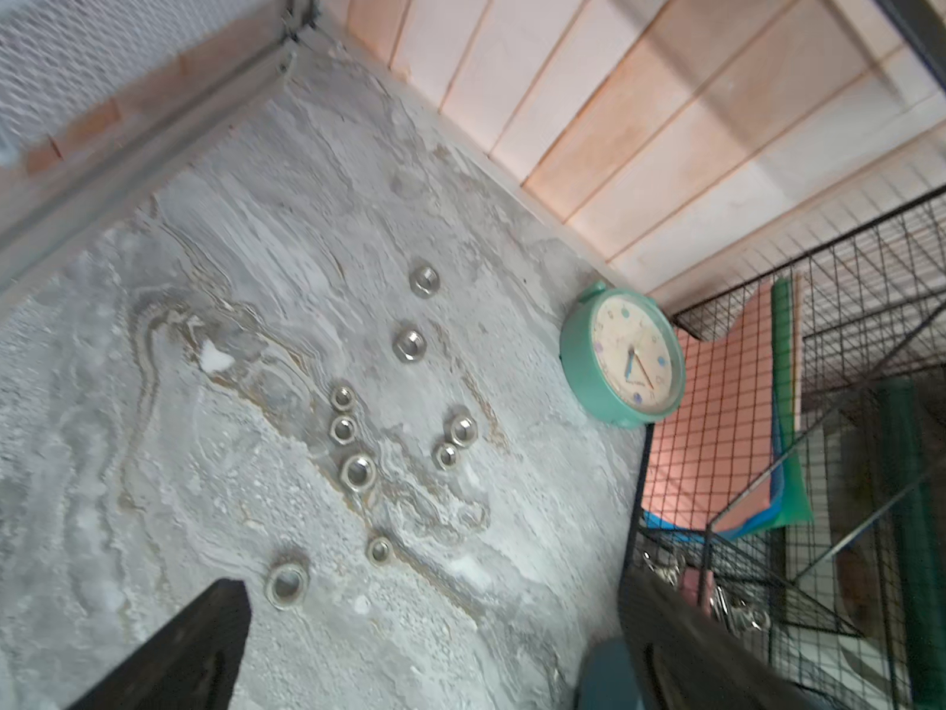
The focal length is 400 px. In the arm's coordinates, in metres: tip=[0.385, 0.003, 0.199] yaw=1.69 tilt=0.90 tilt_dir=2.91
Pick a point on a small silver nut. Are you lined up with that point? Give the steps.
Small silver nut: pixel (285, 587)
Going straight down, the gripper lands at: (318, 546)
Error right in the picture ≈ -0.018 m
Error up in the picture ≈ -0.022 m
Picture right, in the arm's axes = (cos(yaw), sin(yaw)) = (cos(1.69), sin(1.69)) = (-0.119, 0.993)
Picture up, in the arm's axes = (-sin(yaw), cos(yaw)) = (-0.993, -0.119)
Move = error right × picture right + error up × picture up = -0.018 × (-0.119, 0.993) + (-0.022) × (-0.993, -0.119) = (0.024, -0.015) m
New position = tip + move = (0.385, 0.003) + (0.024, -0.015) = (0.409, -0.012) m
Length of the move = √(0.024² + (-0.015)²) = 0.028 m
Lined up (within 0.02 m)? 0.028 ≥ 0.02, so no
